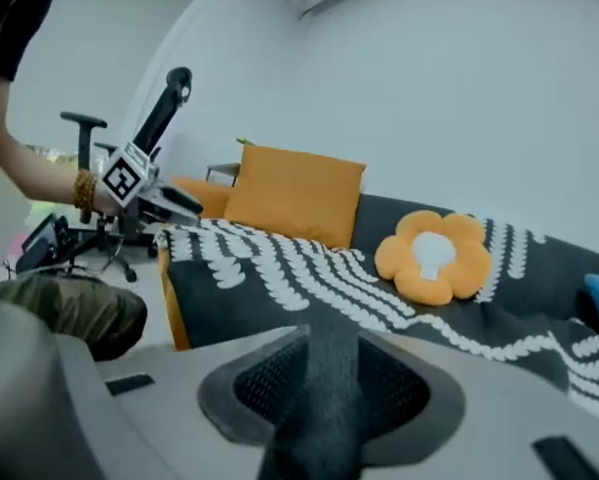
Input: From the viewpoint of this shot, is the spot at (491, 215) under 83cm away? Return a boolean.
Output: true
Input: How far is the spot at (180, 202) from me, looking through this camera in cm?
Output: approximately 36.1cm
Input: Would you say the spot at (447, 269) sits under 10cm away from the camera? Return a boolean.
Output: false
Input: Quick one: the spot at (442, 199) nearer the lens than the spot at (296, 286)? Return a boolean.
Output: false
